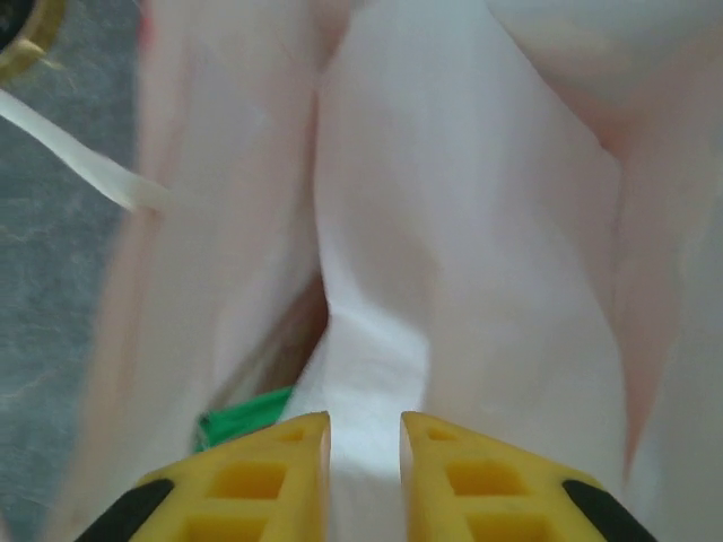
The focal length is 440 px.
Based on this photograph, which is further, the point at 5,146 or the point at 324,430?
the point at 5,146

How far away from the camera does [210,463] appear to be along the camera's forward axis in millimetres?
69

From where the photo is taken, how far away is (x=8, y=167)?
368mm

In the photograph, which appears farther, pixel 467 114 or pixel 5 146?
pixel 5 146

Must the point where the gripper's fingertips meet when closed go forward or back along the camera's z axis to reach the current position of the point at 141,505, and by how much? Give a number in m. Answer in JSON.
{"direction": "back", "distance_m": 0.035}

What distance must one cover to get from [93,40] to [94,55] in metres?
0.01

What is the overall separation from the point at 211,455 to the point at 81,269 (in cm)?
35.7

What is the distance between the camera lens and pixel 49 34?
36.1 centimetres

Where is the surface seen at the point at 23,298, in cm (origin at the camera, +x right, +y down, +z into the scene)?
(-28.6, 2.6, 36.5)

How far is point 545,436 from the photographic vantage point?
11.3cm

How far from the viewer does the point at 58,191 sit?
36.3 cm

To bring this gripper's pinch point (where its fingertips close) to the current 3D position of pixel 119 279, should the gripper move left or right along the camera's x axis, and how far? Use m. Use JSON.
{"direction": "left", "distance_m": 0.201}

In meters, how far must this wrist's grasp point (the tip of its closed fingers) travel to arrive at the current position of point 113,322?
0.33

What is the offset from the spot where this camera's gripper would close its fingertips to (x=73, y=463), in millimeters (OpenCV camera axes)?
(-240, 126, 265)

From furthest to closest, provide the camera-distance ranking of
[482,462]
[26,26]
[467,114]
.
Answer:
[26,26] > [467,114] > [482,462]

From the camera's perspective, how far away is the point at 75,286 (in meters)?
0.36

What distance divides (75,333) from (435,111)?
1.216 ft

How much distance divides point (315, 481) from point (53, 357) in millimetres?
386

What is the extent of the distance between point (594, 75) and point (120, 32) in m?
0.38

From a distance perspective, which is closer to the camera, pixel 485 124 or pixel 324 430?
pixel 324 430

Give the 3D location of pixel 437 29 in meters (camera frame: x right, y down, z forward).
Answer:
(0.018, -0.059, 0.109)

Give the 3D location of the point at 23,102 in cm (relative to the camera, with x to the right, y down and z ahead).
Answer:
(-28.8, -13.9, 36.8)

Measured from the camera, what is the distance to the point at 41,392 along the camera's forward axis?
0.36 meters

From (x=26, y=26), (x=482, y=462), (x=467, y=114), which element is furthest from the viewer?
(x=26, y=26)

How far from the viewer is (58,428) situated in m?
0.36

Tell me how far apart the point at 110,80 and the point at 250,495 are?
395 millimetres

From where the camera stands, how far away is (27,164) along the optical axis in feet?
1.20
